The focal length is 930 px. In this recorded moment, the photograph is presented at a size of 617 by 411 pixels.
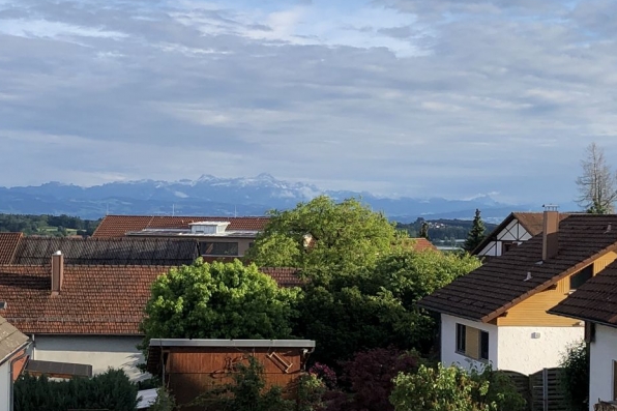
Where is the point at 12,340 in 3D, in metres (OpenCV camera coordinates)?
(-6.00, 2.73, 18.72)

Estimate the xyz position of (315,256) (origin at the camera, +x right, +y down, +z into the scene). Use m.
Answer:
(0.39, 2.95, 53.78)

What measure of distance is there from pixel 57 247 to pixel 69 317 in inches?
1201

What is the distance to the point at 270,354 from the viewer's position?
27.0 meters

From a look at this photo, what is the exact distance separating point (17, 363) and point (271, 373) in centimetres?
817

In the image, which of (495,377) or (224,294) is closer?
(495,377)

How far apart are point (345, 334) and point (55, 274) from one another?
1425cm

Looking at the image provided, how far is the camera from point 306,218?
55447mm

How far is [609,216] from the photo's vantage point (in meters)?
32.1

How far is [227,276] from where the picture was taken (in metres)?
32.2

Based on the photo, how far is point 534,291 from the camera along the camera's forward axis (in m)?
29.4

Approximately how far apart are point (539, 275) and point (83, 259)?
46.2m

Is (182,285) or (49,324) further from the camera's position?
(49,324)

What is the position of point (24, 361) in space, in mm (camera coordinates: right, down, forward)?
(-9845, 5417, 31967)

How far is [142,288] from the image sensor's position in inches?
1649

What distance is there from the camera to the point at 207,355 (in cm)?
2710

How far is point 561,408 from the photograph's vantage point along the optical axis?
29259 millimetres

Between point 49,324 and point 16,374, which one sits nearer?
point 16,374

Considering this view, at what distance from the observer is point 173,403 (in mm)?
25439

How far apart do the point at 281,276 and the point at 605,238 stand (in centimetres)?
1557

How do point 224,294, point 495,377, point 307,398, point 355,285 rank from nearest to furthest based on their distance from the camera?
point 495,377, point 307,398, point 224,294, point 355,285

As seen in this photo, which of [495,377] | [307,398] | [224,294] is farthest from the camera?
[224,294]

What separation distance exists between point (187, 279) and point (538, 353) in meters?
11.9
